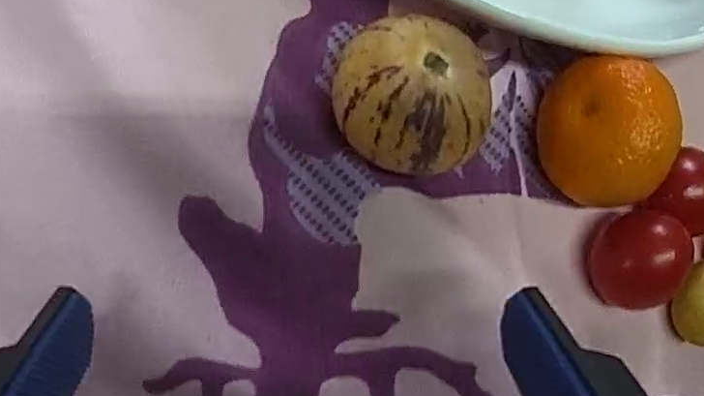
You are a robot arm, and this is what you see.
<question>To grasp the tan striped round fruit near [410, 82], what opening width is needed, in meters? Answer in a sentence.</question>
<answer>To fit around the tan striped round fruit near [410, 82], the fingers should spread 0.039 m.</answer>
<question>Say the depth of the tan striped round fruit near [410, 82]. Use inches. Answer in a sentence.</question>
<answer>The estimated depth of the tan striped round fruit near [410, 82] from the camera is 5.4 in.</answer>
